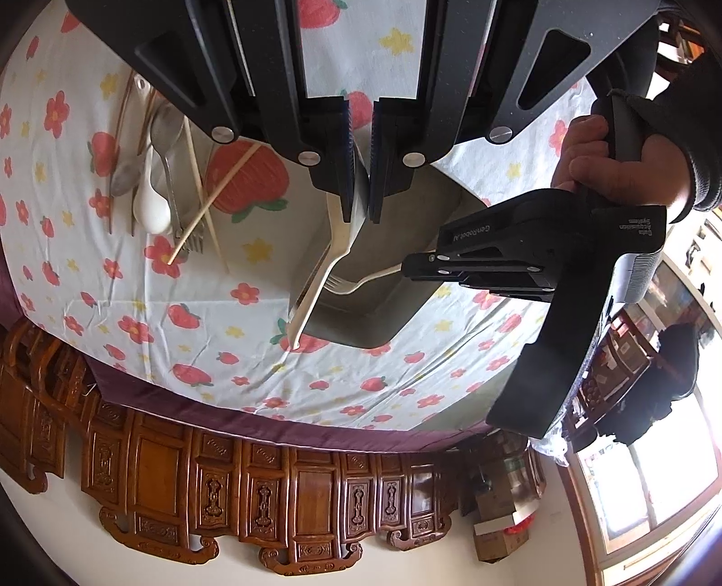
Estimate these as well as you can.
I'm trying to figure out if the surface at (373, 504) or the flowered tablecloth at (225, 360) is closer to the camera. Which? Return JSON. {"result": "flowered tablecloth at (225, 360)"}
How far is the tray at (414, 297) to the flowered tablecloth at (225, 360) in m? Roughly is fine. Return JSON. {"result_m": 0.31}
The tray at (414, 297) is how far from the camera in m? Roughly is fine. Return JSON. {"result_m": 0.30}
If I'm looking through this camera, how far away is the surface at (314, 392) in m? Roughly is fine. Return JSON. {"result_m": 0.49}
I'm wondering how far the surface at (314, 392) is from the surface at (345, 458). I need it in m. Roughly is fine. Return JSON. {"result_m": 0.98}
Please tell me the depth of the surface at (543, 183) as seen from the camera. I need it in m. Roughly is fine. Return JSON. {"result_m": 0.26}
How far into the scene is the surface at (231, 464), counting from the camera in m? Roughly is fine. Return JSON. {"result_m": 0.88}
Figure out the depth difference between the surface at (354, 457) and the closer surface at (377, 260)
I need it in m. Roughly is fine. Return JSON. {"result_m": 0.92}
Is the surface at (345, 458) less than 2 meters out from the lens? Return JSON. {"result": true}
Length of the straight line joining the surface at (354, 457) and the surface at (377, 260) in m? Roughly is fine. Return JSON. {"result_m": 1.30}
